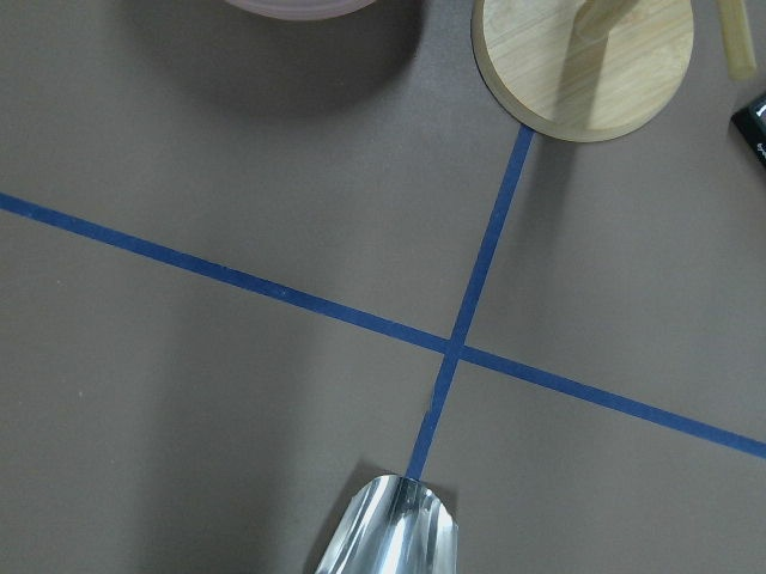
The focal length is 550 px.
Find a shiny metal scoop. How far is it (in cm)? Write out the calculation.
Pixel: (397, 529)
Endpoints: (340, 524), (455, 524)
Apparent span = 455 − 340 = 115 px
True span ≈ 7.4 cm
Depth = focal length × true span / apparent span = 550 × 7.4 / 115 = 35.4 cm
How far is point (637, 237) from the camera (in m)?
0.376
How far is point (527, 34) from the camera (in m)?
0.363
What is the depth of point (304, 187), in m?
0.364
